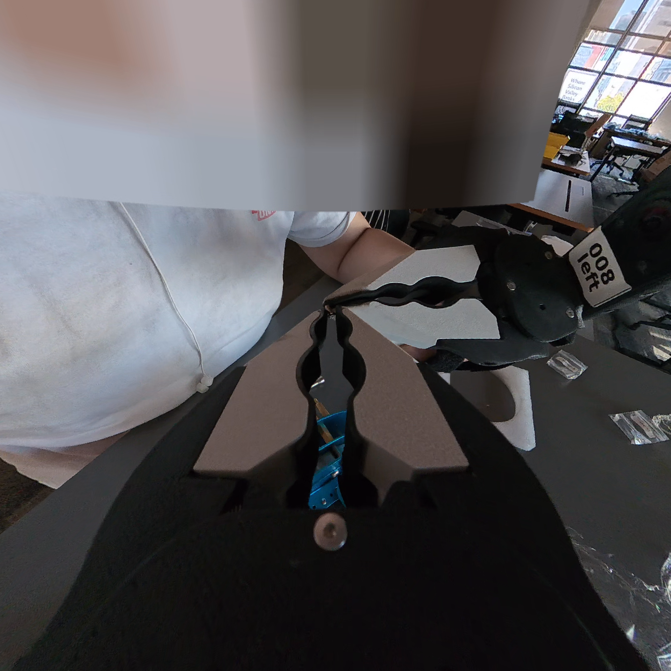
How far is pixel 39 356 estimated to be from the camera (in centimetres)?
18.9

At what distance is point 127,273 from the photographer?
0.708ft

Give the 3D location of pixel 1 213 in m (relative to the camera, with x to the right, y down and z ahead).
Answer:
(-0.188, -0.068, 0.158)

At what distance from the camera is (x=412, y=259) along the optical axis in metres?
0.17

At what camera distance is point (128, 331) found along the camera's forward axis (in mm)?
228

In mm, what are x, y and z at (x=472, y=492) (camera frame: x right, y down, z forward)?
(29, 33, 60)

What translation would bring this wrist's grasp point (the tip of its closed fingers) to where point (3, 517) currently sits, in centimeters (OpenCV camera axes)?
(-119.3, 66.8, 86.0)

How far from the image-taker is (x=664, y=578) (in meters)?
0.26

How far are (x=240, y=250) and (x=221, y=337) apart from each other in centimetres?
9.7

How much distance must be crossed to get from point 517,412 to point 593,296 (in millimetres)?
226

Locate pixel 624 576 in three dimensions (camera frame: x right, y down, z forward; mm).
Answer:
(248, 207, 242)

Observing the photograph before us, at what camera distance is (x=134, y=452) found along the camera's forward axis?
269 mm

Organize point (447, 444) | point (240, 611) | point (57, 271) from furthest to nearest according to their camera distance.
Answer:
point (57, 271), point (447, 444), point (240, 611)

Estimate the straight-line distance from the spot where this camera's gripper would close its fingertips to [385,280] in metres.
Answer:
0.03

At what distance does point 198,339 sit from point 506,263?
275 mm

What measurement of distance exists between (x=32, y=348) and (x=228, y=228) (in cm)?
17.0

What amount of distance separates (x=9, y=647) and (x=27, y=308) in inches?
8.62

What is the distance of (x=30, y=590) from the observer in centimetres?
20.0

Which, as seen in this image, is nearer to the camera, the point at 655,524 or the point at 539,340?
the point at 539,340

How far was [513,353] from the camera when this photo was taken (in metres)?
0.16

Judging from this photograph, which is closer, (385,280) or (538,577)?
(538,577)

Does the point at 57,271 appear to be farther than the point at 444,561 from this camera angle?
Yes

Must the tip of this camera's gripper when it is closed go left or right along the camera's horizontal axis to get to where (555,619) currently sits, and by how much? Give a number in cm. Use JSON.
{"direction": "right", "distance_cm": 3.3}

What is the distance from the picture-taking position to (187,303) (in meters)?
0.27

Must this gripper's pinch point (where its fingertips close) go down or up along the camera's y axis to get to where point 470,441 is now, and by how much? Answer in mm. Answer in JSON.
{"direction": "down", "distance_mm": 40}

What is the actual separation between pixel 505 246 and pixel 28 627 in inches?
15.83

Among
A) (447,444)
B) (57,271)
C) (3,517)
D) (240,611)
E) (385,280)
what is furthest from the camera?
(3,517)
